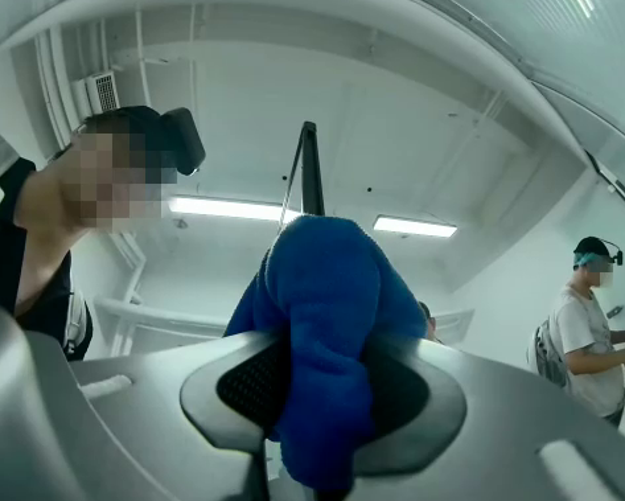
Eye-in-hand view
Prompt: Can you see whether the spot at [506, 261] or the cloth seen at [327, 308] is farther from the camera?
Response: The spot at [506, 261]

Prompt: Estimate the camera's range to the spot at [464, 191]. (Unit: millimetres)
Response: 2087 mm

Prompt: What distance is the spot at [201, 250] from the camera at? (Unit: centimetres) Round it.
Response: 274 cm

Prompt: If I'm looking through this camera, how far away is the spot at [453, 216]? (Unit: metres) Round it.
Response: 2.43 m

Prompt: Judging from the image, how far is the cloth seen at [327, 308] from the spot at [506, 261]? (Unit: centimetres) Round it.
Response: 291 cm

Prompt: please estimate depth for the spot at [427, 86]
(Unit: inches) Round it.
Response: 50 in

